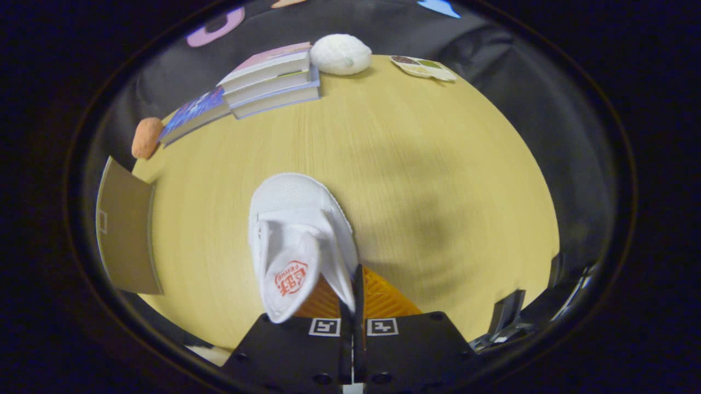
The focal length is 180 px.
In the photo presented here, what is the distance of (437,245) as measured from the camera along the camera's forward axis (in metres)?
0.182

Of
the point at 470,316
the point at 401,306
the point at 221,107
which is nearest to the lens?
the point at 401,306

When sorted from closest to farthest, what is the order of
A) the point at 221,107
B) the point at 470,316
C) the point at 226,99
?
the point at 470,316 → the point at 226,99 → the point at 221,107

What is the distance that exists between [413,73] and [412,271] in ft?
1.460

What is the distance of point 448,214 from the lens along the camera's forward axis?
0.636 ft

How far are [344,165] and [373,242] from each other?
10.9 cm

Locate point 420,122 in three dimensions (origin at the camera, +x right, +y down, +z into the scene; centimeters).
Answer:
(10.4, -14.9, 24.4)

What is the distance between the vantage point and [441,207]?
0.646ft

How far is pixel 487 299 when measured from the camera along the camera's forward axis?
0.156 metres

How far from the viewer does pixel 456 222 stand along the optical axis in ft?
0.625

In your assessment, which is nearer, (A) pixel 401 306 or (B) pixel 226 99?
(A) pixel 401 306

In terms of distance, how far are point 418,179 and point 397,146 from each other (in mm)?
59

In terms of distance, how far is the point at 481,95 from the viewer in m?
0.298

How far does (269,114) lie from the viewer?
250 mm

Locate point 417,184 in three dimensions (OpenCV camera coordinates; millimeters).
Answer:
(75, -28, 206)

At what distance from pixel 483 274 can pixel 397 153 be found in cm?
21.6

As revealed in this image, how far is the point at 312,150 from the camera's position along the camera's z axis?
22.1 centimetres

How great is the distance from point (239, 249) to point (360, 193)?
16.3 cm

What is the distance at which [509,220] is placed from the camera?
0.192 meters

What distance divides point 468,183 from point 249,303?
33.0 cm

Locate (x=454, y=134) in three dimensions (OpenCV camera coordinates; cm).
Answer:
(16.0, -12.9, 23.8)

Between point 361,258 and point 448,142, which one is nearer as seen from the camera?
point 361,258

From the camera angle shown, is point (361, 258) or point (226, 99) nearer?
point (361, 258)
